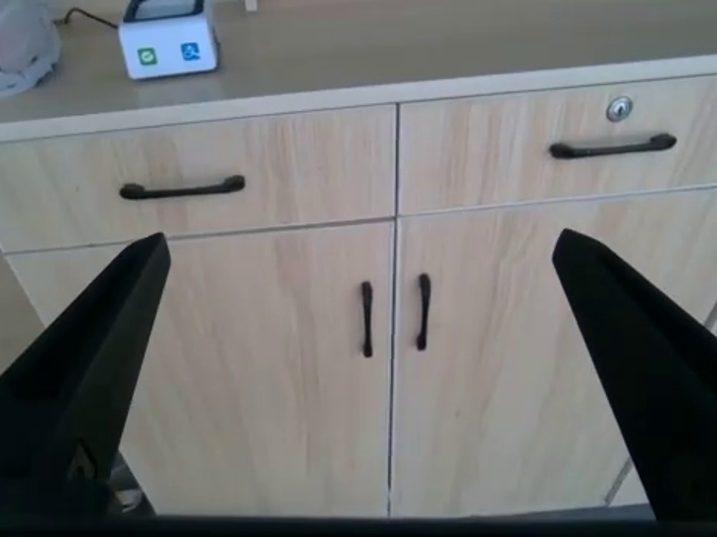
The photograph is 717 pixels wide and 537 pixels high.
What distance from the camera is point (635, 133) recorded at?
0.51 m

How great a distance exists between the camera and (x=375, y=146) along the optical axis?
47.7 centimetres

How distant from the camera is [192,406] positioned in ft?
2.30

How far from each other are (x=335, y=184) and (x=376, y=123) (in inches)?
2.87

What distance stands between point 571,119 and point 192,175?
14.47 inches

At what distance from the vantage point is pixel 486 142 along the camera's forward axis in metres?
0.49

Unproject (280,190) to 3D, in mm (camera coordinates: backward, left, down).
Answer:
(-491, 78, -77)

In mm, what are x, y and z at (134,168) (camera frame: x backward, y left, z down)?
(-453, 209, -94)

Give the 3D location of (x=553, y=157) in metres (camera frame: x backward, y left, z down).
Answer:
(-0.508, -0.193, -0.111)

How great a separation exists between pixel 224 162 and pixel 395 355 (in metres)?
0.36

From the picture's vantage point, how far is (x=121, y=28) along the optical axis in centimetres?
45.4

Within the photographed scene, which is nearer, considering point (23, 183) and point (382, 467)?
point (23, 183)

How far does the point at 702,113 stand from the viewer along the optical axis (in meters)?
0.51

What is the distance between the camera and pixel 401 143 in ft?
1.57

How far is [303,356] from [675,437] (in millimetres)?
600

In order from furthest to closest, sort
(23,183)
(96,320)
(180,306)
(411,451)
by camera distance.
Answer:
(411,451) > (180,306) > (23,183) > (96,320)

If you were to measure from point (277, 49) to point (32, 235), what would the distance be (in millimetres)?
322

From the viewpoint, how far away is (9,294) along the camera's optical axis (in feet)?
3.43

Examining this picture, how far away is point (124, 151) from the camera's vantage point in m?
0.44

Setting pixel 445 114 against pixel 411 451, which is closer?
pixel 445 114

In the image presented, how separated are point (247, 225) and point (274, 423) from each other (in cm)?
37.7

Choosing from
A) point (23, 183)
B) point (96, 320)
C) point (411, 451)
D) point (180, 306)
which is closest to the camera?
point (96, 320)

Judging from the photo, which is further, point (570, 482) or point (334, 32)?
point (570, 482)
